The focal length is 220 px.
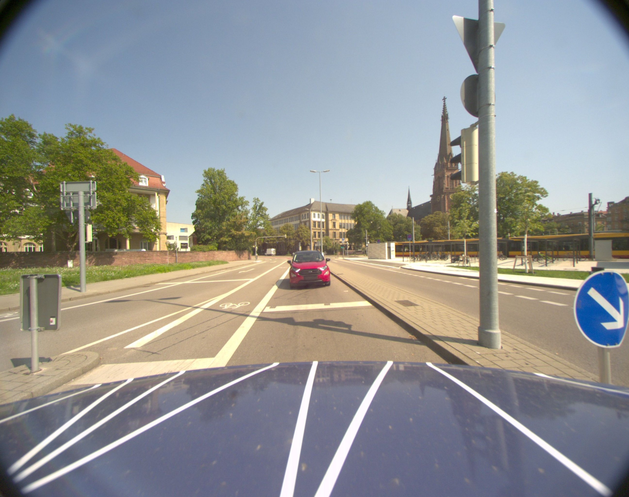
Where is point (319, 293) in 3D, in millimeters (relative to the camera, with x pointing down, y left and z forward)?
(1666, -162, 8773)

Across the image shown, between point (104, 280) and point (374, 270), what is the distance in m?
18.0

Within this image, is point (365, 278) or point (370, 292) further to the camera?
point (365, 278)

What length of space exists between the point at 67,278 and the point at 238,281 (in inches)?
381

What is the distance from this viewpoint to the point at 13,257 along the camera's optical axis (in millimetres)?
26881

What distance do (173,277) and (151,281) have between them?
249cm

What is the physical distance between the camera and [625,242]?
2514 cm

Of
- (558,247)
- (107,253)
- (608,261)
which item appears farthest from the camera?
(107,253)

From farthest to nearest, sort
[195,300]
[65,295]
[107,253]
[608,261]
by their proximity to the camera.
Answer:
1. [107,253]
2. [608,261]
3. [65,295]
4. [195,300]

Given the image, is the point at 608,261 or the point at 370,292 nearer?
the point at 370,292

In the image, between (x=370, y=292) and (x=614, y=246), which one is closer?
(x=370, y=292)

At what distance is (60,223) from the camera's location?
1125 inches

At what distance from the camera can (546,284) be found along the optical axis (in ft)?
31.1

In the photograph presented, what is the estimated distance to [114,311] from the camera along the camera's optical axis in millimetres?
7280

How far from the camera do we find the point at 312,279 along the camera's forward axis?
30.0 ft

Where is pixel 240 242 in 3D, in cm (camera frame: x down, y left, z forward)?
(-200, 1672, 4920)

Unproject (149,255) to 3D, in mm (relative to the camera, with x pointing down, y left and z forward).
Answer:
(708, 26194, 34776)

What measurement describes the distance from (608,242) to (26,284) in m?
44.9

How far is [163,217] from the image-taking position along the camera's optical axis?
4658cm

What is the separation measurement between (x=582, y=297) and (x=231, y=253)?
48.2 m

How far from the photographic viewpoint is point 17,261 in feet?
88.7

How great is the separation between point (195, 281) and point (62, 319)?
823 cm

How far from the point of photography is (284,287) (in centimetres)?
1065
